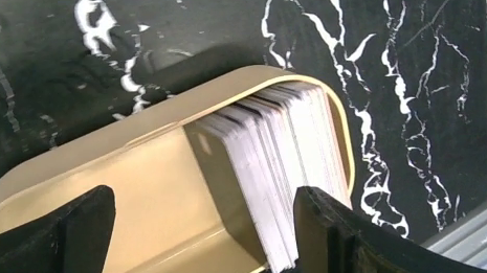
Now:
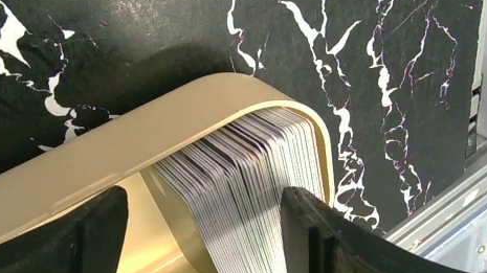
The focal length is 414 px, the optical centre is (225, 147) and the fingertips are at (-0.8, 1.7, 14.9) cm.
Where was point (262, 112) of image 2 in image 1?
[285, 84]
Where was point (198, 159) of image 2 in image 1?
[233, 115]
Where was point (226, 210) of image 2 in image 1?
[257, 155]
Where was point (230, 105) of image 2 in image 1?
[261, 78]
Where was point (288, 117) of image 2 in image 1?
[306, 86]
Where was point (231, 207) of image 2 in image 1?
[261, 153]
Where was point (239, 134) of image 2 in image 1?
[267, 99]
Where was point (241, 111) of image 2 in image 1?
[268, 81]
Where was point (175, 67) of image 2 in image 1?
[220, 61]
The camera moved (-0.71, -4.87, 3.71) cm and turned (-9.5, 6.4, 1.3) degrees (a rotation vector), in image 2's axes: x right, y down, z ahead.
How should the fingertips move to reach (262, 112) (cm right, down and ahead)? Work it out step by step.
Match in image 1: (285, 84)
Lens distortion: small
With the camera's turn undone = (285, 84) rotated by (9.5, -6.4, -1.3) degrees = (237, 11)
Disparity in y = 11 - 112 = -101 px
Pixels from centre = 11 - 147 = -136 px
Depth = (focal length * move down - pixels from centre * move ahead) / disparity = (414 * (-4.87) - (-136) * 3.71) / (-101) = (-2016.18 - (-504.56)) / (-101) = -1511.62 / (-101) = 15.0 cm
Right of the camera = (x - centre x) * depth / focal length = (262 - 225) * 15.0 / 414 = 1.3 cm
Down from the camera = (y - centre y) * depth / focal length = (112 - 147) * 15.0 / 414 = -1.3 cm
From the fingertips = (right, down, depth) - fingertips = (1.3, -1.3, 15.0) - (-0.8, 1.7, 14.9) = (2.1, -3.0, 0.1) cm
Would closing now pinch that exact spot? no
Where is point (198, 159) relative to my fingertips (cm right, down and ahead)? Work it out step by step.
Match in image 1: (233, 115)
Lens distortion: small
With the camera's turn undone = (233, 115) rotated by (9.5, -6.4, -1.3) degrees = (185, 44)
Disparity in y = 44 - 159 = -115 px
Pixels from centre = 44 - 147 = -103 px
Depth = (focal length * move down - pixels from centre * move ahead) / disparity = (414 * (-4.87) - (-103) * 3.71) / (-115) = (-2016.18 - (-382.13)) / (-115) = -1634.05 / (-115) = 14.2 cm
Right of the camera = (x - centre x) * depth / focal length = (198 - 225) * 14.2 / 414 = -0.9 cm
Down from the camera = (y - centre y) * depth / focal length = (159 - 147) * 14.2 / 414 = 0.4 cm
From the fingertips = (right, down, depth) - fingertips = (-0.9, 0.4, 14.2) - (-0.8, 1.7, 14.9) = (-0.1, -1.3, -0.7) cm
Would closing now pinch that exact spot? maybe
